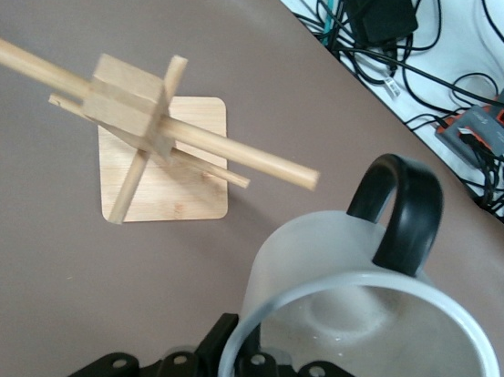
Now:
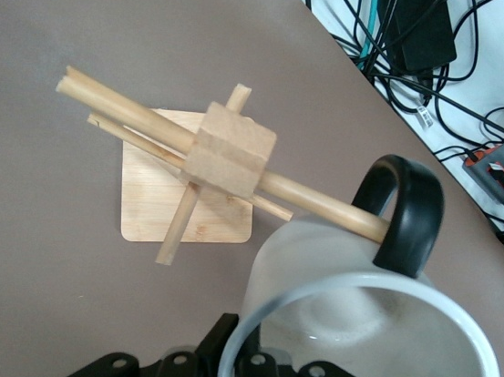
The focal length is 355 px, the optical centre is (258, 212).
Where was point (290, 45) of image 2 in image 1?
[253, 26]
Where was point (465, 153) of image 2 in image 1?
[435, 121]
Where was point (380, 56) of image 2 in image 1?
[341, 30]
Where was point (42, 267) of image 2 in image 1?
[30, 251]
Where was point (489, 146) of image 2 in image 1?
[460, 112]
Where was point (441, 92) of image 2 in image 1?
[407, 62]
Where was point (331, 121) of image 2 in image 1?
[299, 97]
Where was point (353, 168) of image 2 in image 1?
[324, 142]
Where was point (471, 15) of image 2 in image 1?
out of view
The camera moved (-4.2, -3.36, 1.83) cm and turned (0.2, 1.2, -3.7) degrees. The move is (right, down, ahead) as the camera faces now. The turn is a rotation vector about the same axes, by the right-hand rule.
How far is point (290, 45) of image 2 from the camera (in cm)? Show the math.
In image 1: (253, 26)
Lens distortion: small
Without the rotation = (253, 26) rotated by (-0.2, -1.2, 3.7) degrees = (258, 27)
Parallax in x = 258 - 290 = -32 px
Pixels from centre = 258 - 258 = 0 px
Depth = (focal length * move right - pixels from centre * move ahead) / parallax = (355 * (-4.2) - 0 * 1.83) / (-32) = (-1491 - 0) / (-32) = -1491 / (-32) = 46.6 cm
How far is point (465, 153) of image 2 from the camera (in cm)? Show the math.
In image 1: (435, 121)
Lens distortion: small
Without the rotation = (435, 121) rotated by (-0.2, -1.2, 3.7) degrees = (431, 134)
Parallax in x = 431 - 465 = -34 px
Pixels from centre = 431 - 258 = 173 px
Depth = (focal length * move right - pixels from centre * move ahead) / parallax = (355 * (-4.2) - 173 * 1.83) / (-34) = (-1491 - 316.59) / (-34) = -1807.59 / (-34) = 53.2 cm
